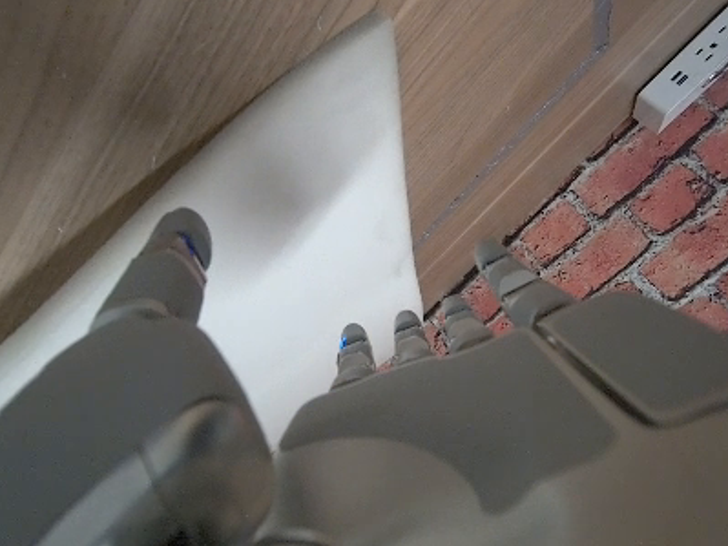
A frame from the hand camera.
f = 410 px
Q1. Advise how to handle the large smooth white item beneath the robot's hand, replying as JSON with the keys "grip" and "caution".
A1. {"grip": "pinch a free edge gently between thumb and fingers", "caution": "avoid squeezing hard, as it may dent or crease"}

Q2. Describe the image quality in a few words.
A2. Slightly soft and grainy, with bright highlights.

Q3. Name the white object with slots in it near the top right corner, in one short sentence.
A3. It is a power strip or outlet block.

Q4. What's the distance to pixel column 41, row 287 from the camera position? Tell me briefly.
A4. 198 mm or so.

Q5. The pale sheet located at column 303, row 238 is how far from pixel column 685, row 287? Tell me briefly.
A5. Roughly 561 mm.

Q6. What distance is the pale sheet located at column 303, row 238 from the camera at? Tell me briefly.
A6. Maybe 287 mm.

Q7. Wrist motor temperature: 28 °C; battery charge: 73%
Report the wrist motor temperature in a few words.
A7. 28 °C

